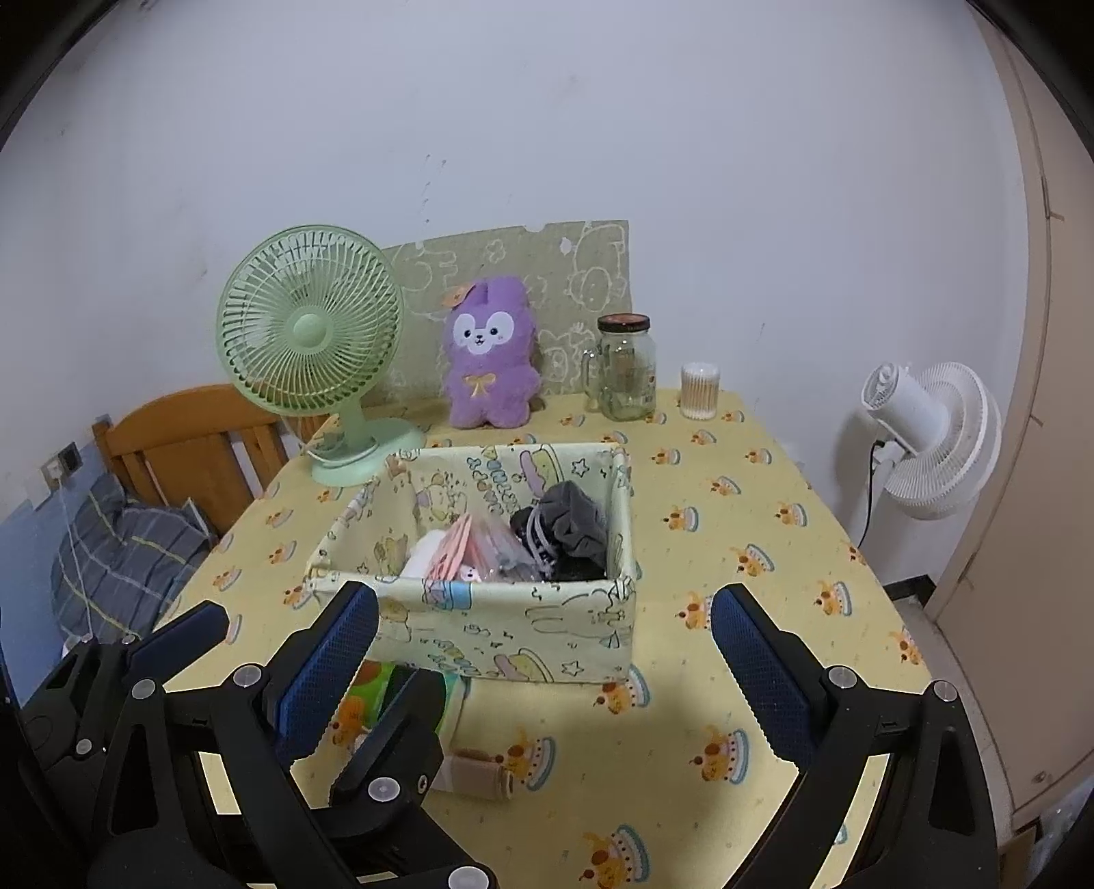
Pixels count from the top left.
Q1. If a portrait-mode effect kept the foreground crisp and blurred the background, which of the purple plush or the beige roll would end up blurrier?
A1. The purple plush

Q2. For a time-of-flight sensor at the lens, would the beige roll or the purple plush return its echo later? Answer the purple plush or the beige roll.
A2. The purple plush

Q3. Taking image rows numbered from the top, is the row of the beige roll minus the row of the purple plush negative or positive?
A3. Positive

